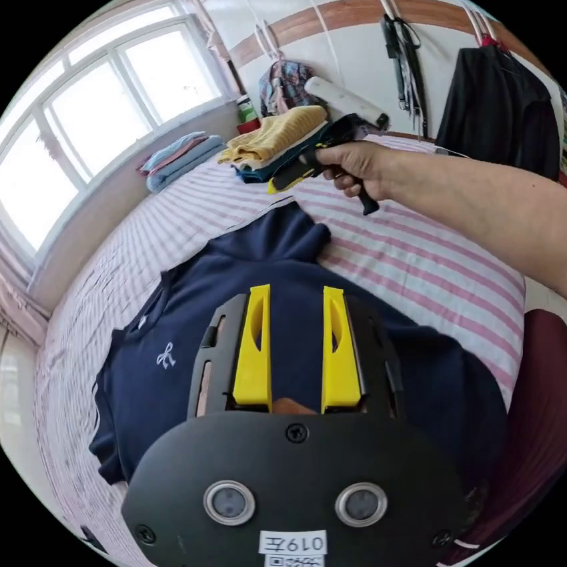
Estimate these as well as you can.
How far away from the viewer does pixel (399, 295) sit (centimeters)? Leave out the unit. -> 24.7
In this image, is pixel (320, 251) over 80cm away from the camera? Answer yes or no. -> no
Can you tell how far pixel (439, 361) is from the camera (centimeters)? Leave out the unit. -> 15.0
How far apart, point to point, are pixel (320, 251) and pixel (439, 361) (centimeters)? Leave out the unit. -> 25.8
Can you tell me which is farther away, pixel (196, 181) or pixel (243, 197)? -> pixel (196, 181)
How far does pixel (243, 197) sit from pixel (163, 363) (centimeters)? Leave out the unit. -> 51.9
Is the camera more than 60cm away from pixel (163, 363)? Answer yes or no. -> no
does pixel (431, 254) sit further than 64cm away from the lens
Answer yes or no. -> no
